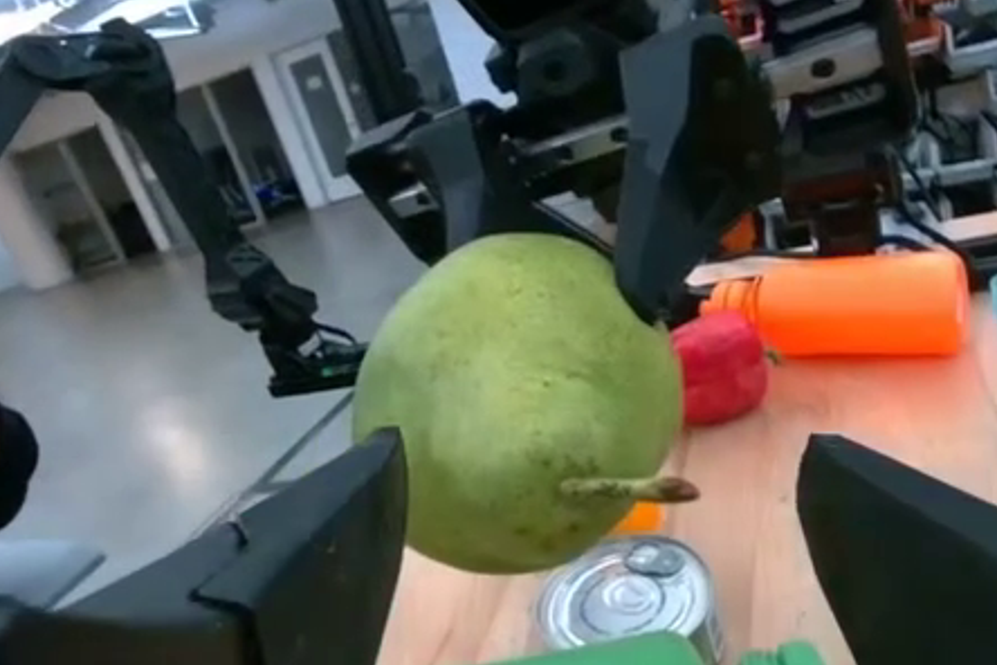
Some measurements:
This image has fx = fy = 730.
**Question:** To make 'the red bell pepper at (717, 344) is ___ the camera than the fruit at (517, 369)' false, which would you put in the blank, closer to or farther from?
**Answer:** closer to

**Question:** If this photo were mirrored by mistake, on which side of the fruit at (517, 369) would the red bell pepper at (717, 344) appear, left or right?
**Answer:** left

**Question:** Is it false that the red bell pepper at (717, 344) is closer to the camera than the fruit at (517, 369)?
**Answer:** yes

